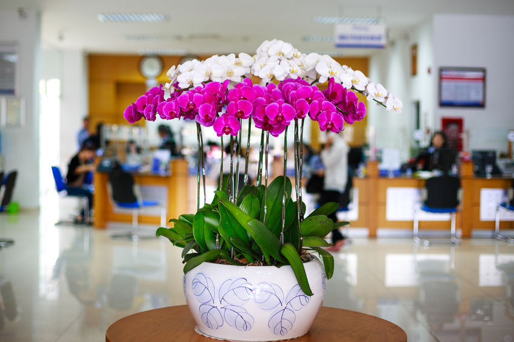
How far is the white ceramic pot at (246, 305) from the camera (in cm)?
144.2
